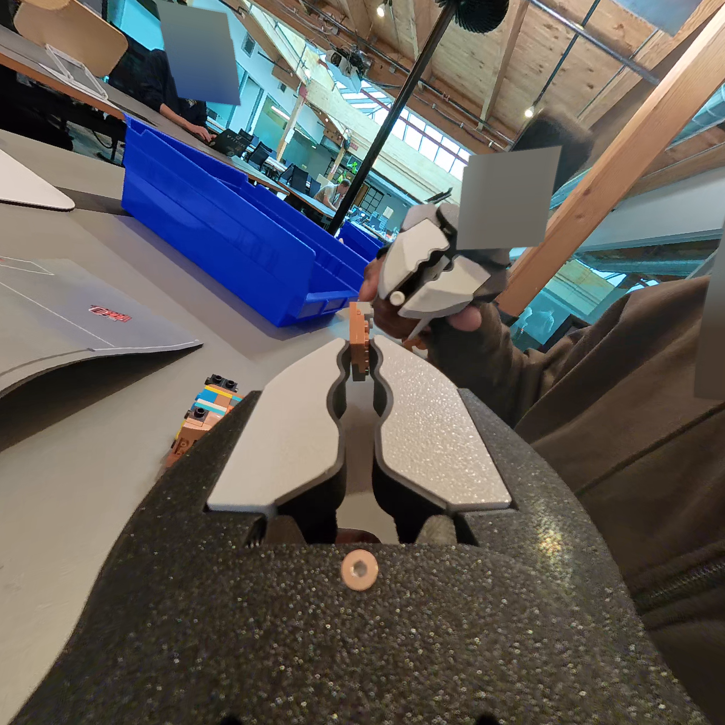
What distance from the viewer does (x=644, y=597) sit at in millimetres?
194

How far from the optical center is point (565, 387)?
1.109 feet

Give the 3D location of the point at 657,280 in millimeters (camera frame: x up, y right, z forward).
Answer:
(1020, 3682, 3795)

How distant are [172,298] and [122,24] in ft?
23.065

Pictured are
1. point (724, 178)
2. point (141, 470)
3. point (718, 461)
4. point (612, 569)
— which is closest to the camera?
point (612, 569)

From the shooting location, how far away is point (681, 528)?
0.678 feet

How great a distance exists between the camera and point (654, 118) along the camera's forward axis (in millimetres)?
1334

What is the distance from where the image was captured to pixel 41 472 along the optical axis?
0.133 m

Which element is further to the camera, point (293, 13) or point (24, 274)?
point (293, 13)

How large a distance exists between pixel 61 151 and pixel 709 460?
0.807 meters

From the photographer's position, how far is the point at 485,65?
4016 millimetres

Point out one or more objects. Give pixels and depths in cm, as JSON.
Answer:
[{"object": "grey table", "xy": [97, 491], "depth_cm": 14.0}, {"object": "multicoloured partial lego build", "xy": [208, 412], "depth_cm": 16.6}, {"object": "small orange lego assembly", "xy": [358, 352], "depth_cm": 13.2}, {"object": "blue bin", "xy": [236, 236], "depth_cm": 34.6}]

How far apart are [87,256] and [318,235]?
32.3 centimetres

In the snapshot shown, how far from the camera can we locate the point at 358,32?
15.191 feet

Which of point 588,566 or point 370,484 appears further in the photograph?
point 370,484

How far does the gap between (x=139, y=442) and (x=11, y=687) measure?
0.314 feet

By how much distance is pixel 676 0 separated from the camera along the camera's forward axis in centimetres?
137.2

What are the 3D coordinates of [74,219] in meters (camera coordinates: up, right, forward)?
(0.146, -0.294, 0.311)
